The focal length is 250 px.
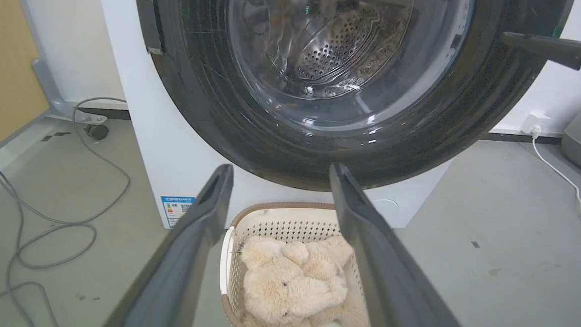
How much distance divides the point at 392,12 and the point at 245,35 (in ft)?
0.748

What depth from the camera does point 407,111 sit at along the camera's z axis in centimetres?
41.3

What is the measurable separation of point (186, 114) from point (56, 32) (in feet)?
2.674

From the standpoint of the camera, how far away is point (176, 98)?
1.098ft

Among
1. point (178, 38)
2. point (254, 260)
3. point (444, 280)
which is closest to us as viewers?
point (178, 38)

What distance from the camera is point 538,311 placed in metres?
0.555

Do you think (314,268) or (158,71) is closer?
(158,71)

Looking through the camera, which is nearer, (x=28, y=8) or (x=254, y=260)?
(x=254, y=260)

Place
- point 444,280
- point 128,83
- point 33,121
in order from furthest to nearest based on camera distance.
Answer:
point 33,121
point 444,280
point 128,83

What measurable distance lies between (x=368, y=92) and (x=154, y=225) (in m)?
0.591

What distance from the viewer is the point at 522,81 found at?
33.4 centimetres

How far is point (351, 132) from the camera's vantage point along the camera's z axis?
43.1 cm

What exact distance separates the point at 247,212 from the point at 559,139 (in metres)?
1.668

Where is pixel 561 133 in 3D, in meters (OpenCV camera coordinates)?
(1.392, -0.151, 1.187)

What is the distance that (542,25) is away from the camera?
29.2cm

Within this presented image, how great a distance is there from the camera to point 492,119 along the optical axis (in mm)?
378

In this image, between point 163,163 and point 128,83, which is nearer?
point 128,83

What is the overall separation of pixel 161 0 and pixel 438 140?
1.478 feet

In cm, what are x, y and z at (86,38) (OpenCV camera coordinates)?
(-68.0, -41.6, 76.5)

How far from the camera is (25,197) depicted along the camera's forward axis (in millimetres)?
631

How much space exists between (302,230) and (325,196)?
9.3 cm

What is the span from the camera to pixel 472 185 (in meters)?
0.895

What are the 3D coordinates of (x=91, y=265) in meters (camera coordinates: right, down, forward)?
(-0.438, 0.225, 0.521)
